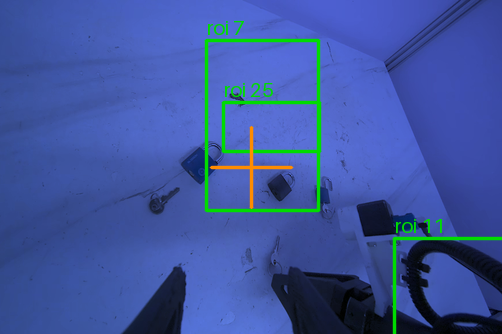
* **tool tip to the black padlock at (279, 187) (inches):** 8.9
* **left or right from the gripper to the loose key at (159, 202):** left
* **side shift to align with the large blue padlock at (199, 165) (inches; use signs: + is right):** -2.0
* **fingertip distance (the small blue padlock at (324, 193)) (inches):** 11.5
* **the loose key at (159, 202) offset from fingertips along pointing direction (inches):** 5.4
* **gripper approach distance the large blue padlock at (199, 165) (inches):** 7.0
